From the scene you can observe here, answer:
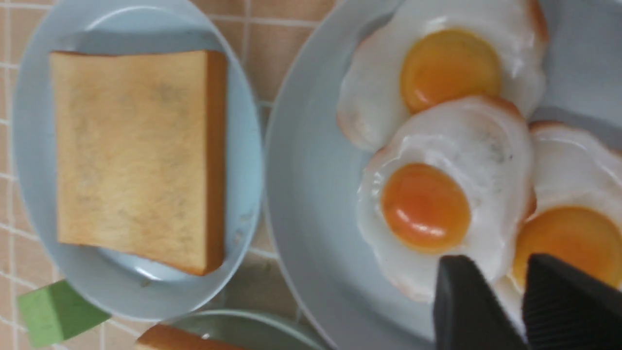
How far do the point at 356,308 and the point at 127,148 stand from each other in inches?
5.95

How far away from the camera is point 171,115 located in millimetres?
229

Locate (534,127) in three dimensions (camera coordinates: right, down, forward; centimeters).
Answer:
(8.2, -2.1, 17.0)

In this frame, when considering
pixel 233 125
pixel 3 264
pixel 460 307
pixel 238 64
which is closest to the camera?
pixel 460 307

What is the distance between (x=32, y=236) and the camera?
321mm

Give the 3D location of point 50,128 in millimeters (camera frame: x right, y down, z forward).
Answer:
(-175, -36, 288)

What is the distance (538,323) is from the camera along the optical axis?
0.101 meters

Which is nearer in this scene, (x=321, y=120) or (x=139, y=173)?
(x=321, y=120)

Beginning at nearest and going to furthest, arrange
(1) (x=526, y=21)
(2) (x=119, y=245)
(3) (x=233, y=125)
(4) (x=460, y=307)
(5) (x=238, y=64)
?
(4) (x=460, y=307) → (1) (x=526, y=21) → (5) (x=238, y=64) → (3) (x=233, y=125) → (2) (x=119, y=245)

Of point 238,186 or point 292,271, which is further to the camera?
point 238,186

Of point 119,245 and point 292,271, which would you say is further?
point 119,245

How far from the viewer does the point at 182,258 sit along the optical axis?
237 mm

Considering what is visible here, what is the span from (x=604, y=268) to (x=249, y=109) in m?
0.169

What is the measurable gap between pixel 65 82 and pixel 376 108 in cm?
18.7

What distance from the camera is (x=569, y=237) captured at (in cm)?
16.6

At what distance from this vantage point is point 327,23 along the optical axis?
18.5 cm

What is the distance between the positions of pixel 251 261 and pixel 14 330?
0.801 feet

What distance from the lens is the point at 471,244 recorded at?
169mm

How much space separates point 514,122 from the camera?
0.531 ft

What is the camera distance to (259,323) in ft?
0.750

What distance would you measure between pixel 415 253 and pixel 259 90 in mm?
112

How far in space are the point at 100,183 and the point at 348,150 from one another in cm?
15.0

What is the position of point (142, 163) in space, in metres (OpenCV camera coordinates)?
(-0.097, -0.011, 0.242)
